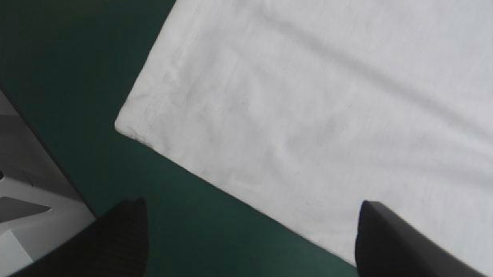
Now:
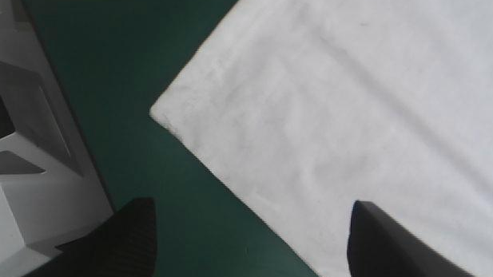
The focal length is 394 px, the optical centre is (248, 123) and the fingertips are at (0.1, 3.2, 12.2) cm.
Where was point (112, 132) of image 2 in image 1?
[84, 155]
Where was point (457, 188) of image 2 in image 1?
[429, 128]
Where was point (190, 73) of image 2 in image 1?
[146, 81]
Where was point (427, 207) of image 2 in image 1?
[404, 153]
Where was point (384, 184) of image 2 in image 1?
[357, 141]
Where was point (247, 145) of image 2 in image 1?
[216, 136]
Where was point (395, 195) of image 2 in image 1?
[371, 149]
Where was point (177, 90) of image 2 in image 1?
[137, 99]
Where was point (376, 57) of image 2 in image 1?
[322, 21]
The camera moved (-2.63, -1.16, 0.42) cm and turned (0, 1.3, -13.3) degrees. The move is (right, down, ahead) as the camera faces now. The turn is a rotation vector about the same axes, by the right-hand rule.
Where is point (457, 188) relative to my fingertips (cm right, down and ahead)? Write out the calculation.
In image 1: (429, 128)
Lens distortion: small
With the camera's turn undone = (429, 128) rotated by (0, -1.3, 13.3) degrees = (412, 168)
Parallax in x = 412 - 457 = -45 px
Pixels from centre = 412 - 248 = 164 px
Depth = (focal length × move right - pixels from centre × move ahead) / parallax = (394 × (-2.63) - 164 × 0.42) / (-45) = (-1036.22 - 68.88) / (-45) = -1105.1 / (-45) = 24.6 cm
Right of the camera = (x - centre x) × depth / focal length = (457 - 248) × 24.6 / 394 = 13.0 cm
Down from the camera = (y - centre y) × depth / focal length = (188 - 123) × 24.6 / 394 = 4.1 cm
From the fingertips = (right, down, depth) - fingertips = (13.0, 4.1, 24.6) - (0.1, 3.2, 12.2) = (12.9, 0.9, 12.4) cm
Is that point where the fingertips would close? no
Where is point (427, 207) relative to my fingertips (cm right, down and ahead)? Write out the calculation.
In image 1: (404, 153)
Lens distortion: small
With the camera's turn undone = (404, 153) rotated by (0, -1.3, 13.3) degrees = (383, 187)
Parallax in x = 383 - 427 = -44 px
Pixels from centre = 383 - 248 = 135 px
Depth = (focal length × move right - pixels from centre × move ahead) / parallax = (394 × (-2.63) - 135 × 0.42) / (-44) = (-1036.22 - 56.7) / (-44) = -1092.92 / (-44) = 24.8 cm
Right of the camera = (x - centre x) × depth / focal length = (427 - 248) × 24.8 / 394 = 11.3 cm
Down from the camera = (y - centre y) × depth / focal length = (207 - 123) × 24.8 / 394 = 5.3 cm
From the fingertips = (right, down, depth) - fingertips = (11.3, 5.3, 24.8) - (0.1, 3.2, 12.2) = (11.2, 2.1, 12.6) cm
Is that point where the fingertips would close? no
